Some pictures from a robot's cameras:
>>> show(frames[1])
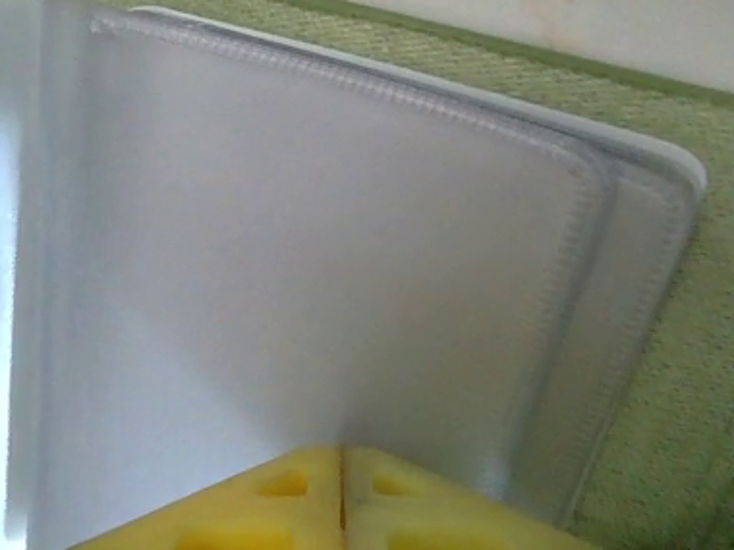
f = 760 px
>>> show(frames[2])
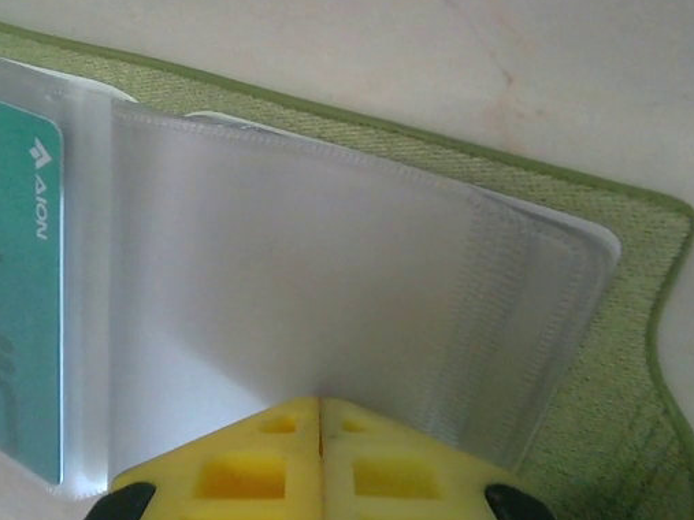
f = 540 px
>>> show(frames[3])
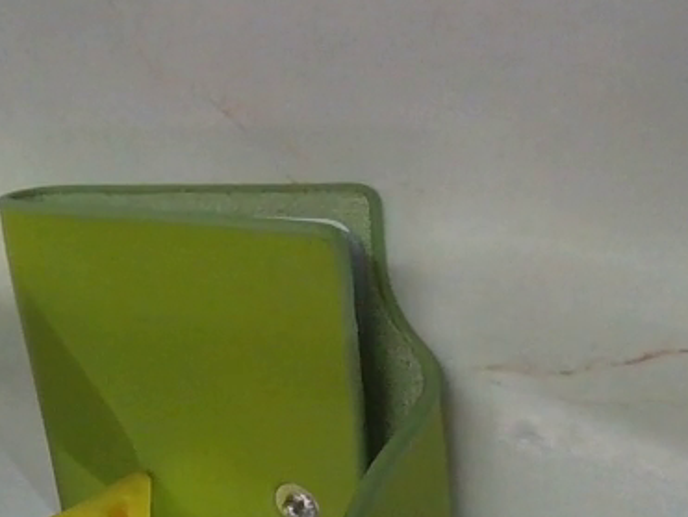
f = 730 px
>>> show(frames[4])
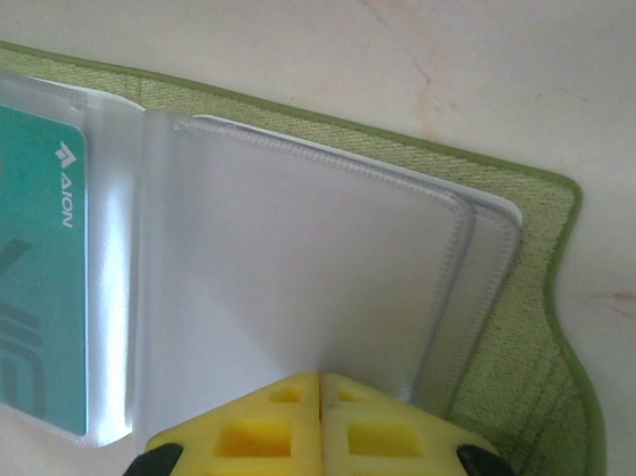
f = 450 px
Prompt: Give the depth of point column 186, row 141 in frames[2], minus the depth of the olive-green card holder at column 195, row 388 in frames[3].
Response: -3.7 cm

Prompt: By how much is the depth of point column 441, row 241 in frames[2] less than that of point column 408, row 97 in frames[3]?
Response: 3.5 cm

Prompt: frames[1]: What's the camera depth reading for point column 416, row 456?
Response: Approximately 9.5 cm

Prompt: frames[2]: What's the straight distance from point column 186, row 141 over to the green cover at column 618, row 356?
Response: Approximately 7.3 cm

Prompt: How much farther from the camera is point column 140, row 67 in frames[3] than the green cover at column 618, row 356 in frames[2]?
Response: 5.9 cm

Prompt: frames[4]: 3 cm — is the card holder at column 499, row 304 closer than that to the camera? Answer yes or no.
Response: No

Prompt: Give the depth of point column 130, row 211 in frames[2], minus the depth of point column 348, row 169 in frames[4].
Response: 2.0 cm

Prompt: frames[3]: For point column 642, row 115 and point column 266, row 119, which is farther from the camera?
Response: Point column 266, row 119

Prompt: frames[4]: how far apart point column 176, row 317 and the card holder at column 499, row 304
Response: Approximately 7.0 cm

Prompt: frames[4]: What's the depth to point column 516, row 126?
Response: Approximately 6.8 cm

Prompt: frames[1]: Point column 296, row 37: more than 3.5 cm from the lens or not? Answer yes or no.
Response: Yes

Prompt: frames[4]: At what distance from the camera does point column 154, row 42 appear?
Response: Approximately 9.4 cm

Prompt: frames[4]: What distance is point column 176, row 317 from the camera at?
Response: Approximately 10.4 cm

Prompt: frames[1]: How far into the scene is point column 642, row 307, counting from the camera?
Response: Approximately 7.7 cm

